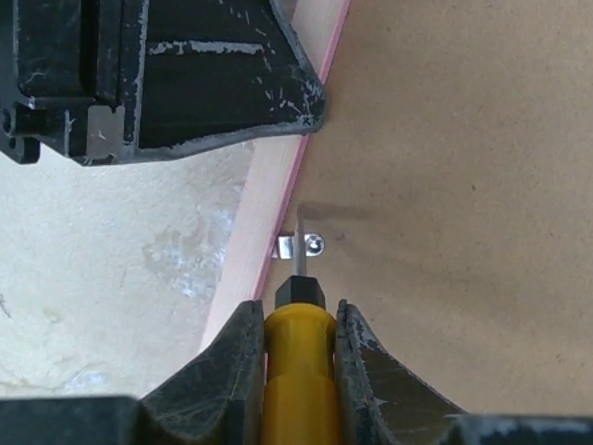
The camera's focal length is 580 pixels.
- I want the one farther from the camera, the spot at column 167, row 80 or the spot at column 352, row 420. Tell me briefly.
- The spot at column 167, row 80 is more distant.
- The spot at column 359, row 267 from the spot at column 548, row 332, distance? Use cm. Tell me briefly.
- It's about 6.3 centimetres.
- Estimate the camera's range to the spot at column 359, row 267. Use cm. Tell me briefly.
- 19.3 centimetres, roughly.
- Looking at this photo, what's the depth of the spot at column 548, row 332? Use cm. Tell me briefly.
- Somewhere near 17.8 centimetres.
- camera to the spot at column 37, row 375 distance pls
Use cm. Tell me briefly.
- It's 26.0 centimetres away.
- Looking at this photo, what's the depth of the spot at column 309, row 424? Use cm. Tell me briefly.
- Maybe 10.3 centimetres.
